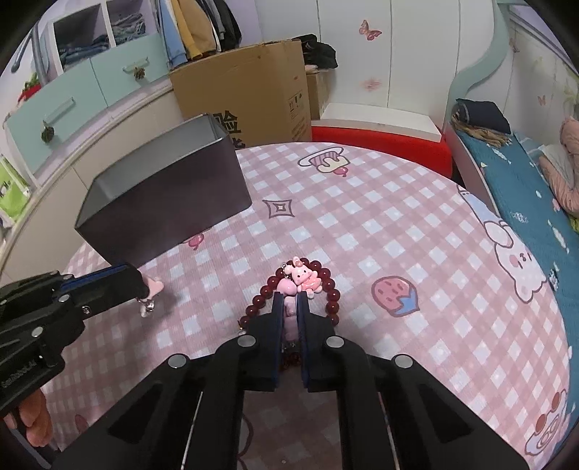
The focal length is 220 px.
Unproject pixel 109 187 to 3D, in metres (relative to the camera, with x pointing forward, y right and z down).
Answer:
(0.180, -0.198, -0.060)

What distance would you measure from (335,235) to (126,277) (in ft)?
0.457

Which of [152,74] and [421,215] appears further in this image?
[152,74]

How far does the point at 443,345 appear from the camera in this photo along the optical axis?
0.099m

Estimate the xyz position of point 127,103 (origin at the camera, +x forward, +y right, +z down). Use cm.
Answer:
(57.4, -64.4, -54.6)

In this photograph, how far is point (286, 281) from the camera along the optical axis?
13.1 centimetres

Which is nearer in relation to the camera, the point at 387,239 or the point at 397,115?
the point at 387,239

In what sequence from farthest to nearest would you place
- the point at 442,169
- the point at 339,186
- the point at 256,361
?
1. the point at 442,169
2. the point at 339,186
3. the point at 256,361

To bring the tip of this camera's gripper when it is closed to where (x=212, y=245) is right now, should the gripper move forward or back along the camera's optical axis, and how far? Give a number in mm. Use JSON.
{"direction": "forward", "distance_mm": 41}

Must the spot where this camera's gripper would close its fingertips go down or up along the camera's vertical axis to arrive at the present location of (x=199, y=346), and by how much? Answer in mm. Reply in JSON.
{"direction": "down", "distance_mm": 29}

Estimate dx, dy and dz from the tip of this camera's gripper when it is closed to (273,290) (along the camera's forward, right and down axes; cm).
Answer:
(0.6, -1.2, -0.7)

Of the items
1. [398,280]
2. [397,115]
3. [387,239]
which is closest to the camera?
[398,280]

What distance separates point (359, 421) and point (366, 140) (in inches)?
45.24

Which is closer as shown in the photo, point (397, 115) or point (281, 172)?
point (281, 172)

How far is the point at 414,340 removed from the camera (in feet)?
0.348

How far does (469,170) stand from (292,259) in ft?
3.466

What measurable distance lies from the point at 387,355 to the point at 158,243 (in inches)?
7.28

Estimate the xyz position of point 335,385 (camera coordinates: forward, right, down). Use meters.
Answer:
(0.067, 0.016, 0.051)

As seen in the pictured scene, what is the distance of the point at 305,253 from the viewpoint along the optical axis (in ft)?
0.505

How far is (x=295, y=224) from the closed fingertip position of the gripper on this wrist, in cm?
6.5

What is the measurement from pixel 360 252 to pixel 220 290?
0.325 feet

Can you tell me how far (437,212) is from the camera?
16.0 cm

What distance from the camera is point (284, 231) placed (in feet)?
0.552

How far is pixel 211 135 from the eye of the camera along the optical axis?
21.2 centimetres

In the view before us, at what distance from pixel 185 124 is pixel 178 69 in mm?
713

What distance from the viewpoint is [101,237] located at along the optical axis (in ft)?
0.422

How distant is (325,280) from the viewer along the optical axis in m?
0.133
